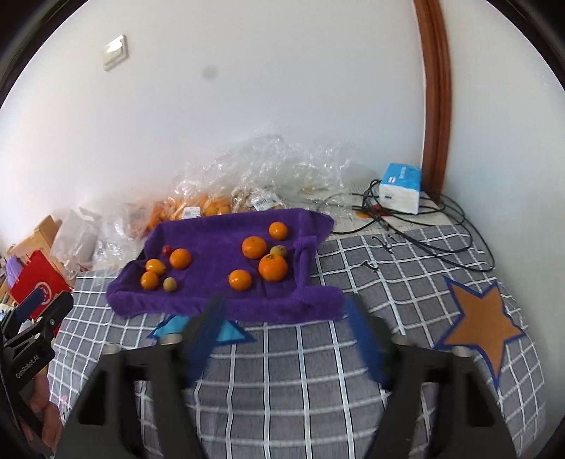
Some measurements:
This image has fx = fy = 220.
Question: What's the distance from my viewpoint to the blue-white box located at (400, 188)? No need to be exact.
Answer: Roughly 39 cm

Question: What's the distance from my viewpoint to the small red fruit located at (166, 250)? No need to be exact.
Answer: Roughly 39 cm

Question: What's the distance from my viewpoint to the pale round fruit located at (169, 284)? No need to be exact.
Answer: Roughly 32 cm

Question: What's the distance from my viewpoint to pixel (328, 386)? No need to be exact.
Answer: Roughly 20 cm

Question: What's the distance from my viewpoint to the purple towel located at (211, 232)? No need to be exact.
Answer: Roughly 43 cm

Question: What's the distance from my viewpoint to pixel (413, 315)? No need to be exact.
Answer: Roughly 24 cm

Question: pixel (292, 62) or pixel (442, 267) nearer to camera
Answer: Pixel (442, 267)

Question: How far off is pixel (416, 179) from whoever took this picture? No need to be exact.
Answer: Roughly 40 cm

